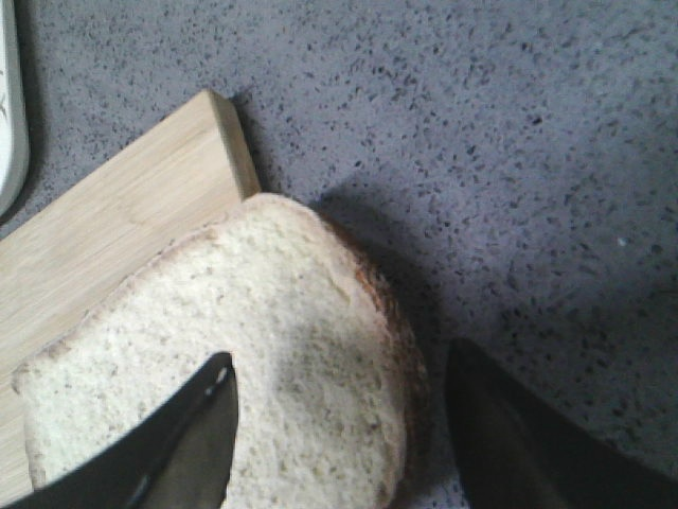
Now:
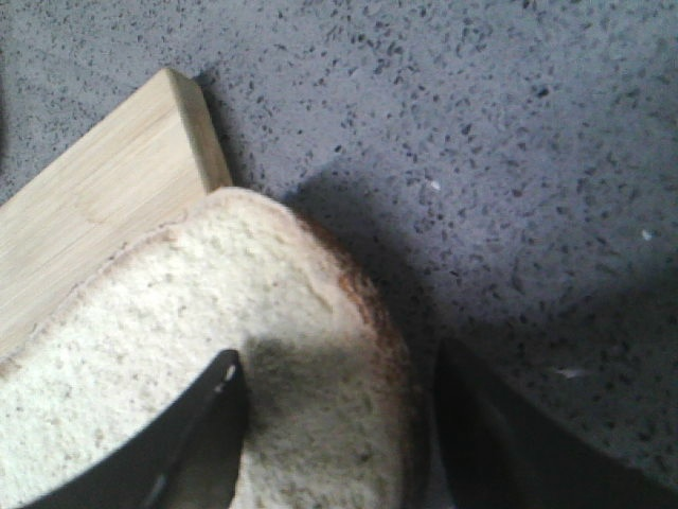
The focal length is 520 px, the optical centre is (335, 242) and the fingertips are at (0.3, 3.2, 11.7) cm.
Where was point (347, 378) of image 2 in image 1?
[360, 358]
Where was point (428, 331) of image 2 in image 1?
[434, 323]
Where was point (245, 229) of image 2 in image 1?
[276, 229]
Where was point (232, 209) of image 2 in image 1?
[266, 212]
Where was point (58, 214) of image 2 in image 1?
[101, 216]
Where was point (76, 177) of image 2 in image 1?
[119, 183]
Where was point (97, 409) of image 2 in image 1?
[141, 385]
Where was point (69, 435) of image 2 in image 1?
[114, 408]
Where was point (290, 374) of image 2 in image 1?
[311, 355]
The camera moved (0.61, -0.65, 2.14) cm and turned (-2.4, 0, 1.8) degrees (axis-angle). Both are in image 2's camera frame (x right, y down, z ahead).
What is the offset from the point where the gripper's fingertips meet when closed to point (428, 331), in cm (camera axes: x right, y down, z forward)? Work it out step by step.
In image 1: (434, 323)
Lens distortion: small
With the camera's turn undone = (434, 323) rotated by (2.4, 0, -1.8) degrees = (436, 298)
Shift in y = 298 − 331 = -33 px
Pixels from centre = 298 − 242 = 56 px
Depth = (focal length × move down − pixels from centre × move ahead) ÷ shift = (520 × (-0.65) − 56 × 2.14) ÷ (-33) = (-338 − 119.84) ÷ (-33) = -457.84 ÷ (-33) = 13.9 cm
Right of the camera = (x − centre x) × depth ÷ focal length = (428 − 335) × 13.9 ÷ 520 = 2.5 cm
Down from the camera = (y − centre y) × depth ÷ focal length = (331 − 242) × 13.9 ÷ 520 = 2.4 cm
Offset = (right, down, depth) − fingertips = (2.5, 2.4, 13.9) − (0.3, 3.2, 11.7) = (2.2, -0.8, 2.2) cm
Is that point where the fingertips would close? no
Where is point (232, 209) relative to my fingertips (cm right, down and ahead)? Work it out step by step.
In image 1: (266, 212)
Lens distortion: small
With the camera's turn undone = (266, 212) rotated by (2.4, 0, -1.8) degrees = (265, 192)
Shift in x = 265 − 232 = 33 px
Pixels from centre = 265 − 335 = -70 px
Depth = (focal length × move right − pixels from centre × move ahead) ÷ shift = (520 × 0.61 − (-70) × 2.14) ÷ 33 = (317.2 − (-149.8)) ÷ 33 = 467 ÷ 33 = 14.2 cm
Right of the camera = (x − centre x) × depth ÷ focal length = (232 − 335) × 14.2 ÷ 520 = -2.8 cm
Down from the camera = (y − centre y) × depth ÷ focal length = (209 − 242) × 14.2 ÷ 520 = -0.9 cm
Offset = (right, down, depth) − fingertips = (-2.8, -0.9, 14.2) − (0.3, 3.2, 11.7) = (-3.1, -4.1, 2.5) cm
Is that point where the fingertips would close? no
